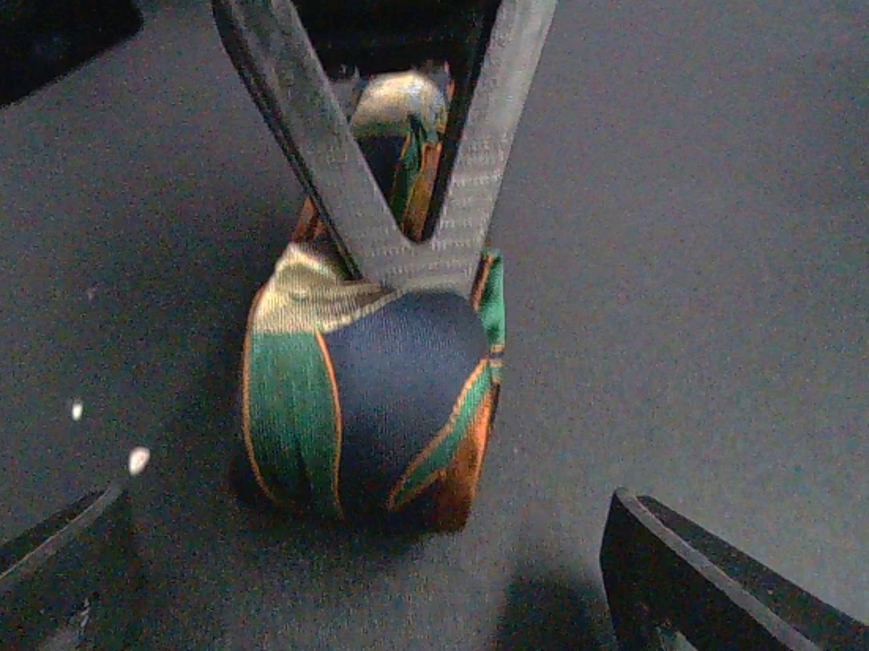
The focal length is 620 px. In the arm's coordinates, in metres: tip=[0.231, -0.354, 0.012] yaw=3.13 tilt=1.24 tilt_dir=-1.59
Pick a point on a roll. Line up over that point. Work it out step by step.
Roll: at (365, 410)
Where the gripper would land: (369, 532)
Error right in the image ~ -0.001 m
Error up in the image ~ 0.010 m
Image right, in the arm's axes = (cos(yaw), sin(yaw)) = (cos(3.13), sin(3.13)) = (-1.000, 0.012)
Image up, in the arm's axes = (-sin(yaw), cos(yaw)) = (-0.012, -1.000)
Move = error right * image right + error up * image up = -0.001 * (-1.000, 0.012) + 0.010 * (-0.012, -1.000) = (0.001, -0.010) m
New position = tip + move = (0.231, -0.354) + (0.001, -0.010) = (0.232, -0.364) m
Length of the move = sqrt(0.001**2 + (-0.010)**2) = 0.010 m
Already lined up (within 0.02 m)? 0.010 < 0.02, so yes
